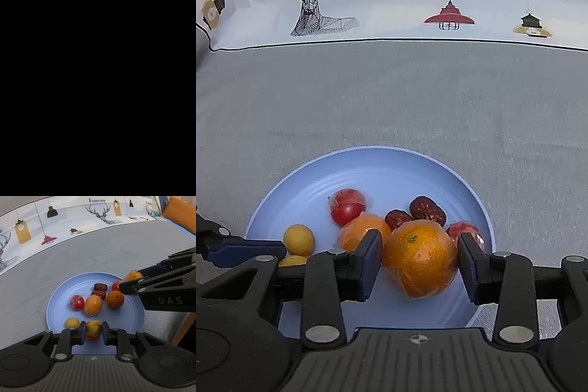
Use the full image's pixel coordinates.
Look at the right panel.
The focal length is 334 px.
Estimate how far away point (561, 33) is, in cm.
47.2
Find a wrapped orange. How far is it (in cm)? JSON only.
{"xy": [421, 258], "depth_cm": 12.7}
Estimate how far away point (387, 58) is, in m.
0.445
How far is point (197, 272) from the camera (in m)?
0.244
